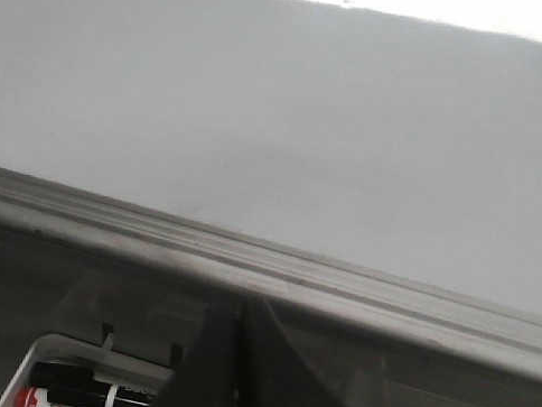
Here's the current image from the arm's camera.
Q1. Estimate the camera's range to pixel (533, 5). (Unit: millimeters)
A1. 194 millimeters

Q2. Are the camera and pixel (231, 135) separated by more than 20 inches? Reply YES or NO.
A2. NO

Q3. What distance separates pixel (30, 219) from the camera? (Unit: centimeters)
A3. 22.8 centimeters

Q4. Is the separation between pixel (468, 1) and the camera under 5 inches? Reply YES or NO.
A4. NO

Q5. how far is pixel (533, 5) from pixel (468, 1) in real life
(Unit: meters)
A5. 0.021 meters

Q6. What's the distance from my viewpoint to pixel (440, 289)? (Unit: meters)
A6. 0.201 meters

